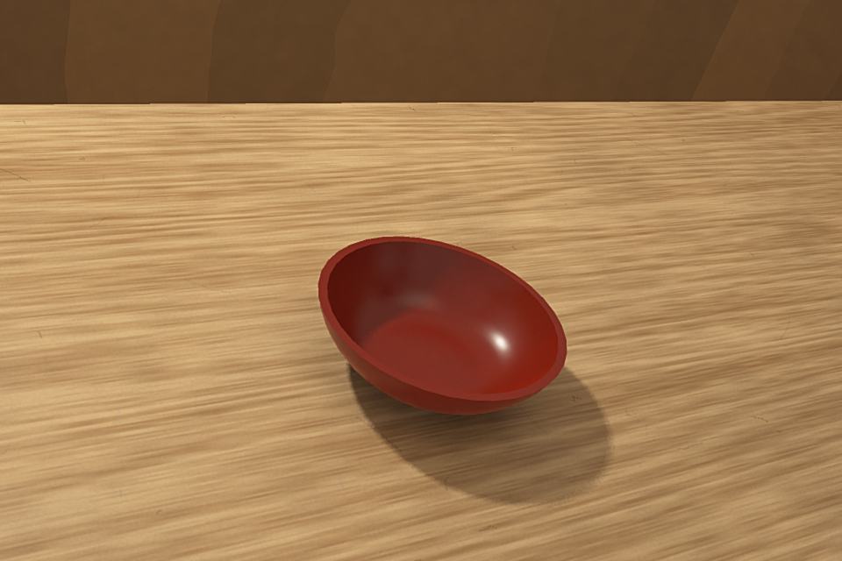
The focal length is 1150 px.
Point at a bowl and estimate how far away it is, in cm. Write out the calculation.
Position in the image: (439, 325)
Opposite edges: (319, 279), (557, 375)
Apparent size = √((557 − 319)² + (375 − 279)²) = 257 px
True size ≈ 8.2 cm
Distance from the camera = focal length × true size ÷ apparent size = 1150 × 8.2 ÷ 257 = 36.7 cm
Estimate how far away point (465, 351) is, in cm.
39.5
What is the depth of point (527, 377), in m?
0.38
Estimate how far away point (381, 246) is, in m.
0.40
